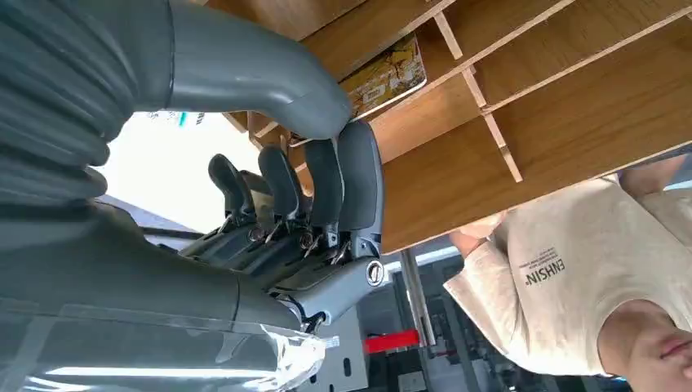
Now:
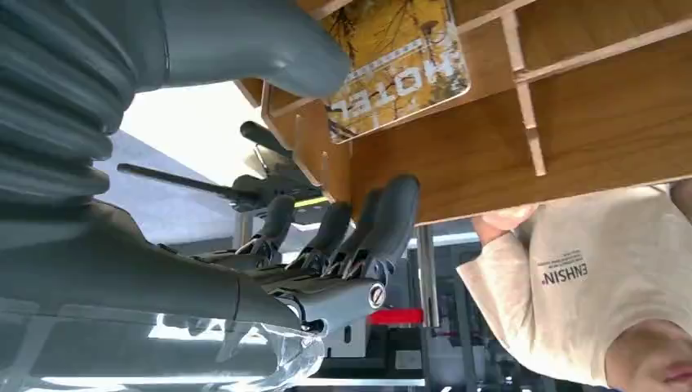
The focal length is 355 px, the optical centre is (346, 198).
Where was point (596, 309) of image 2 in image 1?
[580, 300]
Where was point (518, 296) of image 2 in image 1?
[506, 301]
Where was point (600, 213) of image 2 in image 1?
[565, 209]
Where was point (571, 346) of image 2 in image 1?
[564, 340]
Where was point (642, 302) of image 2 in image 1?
[618, 286]
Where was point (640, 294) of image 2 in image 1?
[614, 279]
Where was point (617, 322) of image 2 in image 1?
[601, 309]
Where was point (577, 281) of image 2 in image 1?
[557, 276]
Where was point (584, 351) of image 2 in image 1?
[577, 343]
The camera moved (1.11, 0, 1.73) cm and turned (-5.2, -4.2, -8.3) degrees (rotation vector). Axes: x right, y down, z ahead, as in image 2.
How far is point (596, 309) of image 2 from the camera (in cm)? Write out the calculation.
Same point in image 1: (580, 300)
Lens distortion: small
Corrected for the turn = (580, 300) rotated by (5.2, 4.2, 8.3) degrees = (597, 305)
Disparity in y = 305 - 309 = -4 px, too small to triangulate
Depth ~ 63.2 cm
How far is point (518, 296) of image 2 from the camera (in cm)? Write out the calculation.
Same point in image 1: (506, 301)
Lens distortion: small
Corrected for the turn = (506, 301) rotated by (5.2, 4.2, 8.3) degrees = (519, 294)
Disparity in y = 294 - 296 = -2 px, too small to triangulate
Depth ~ 70.0 cm
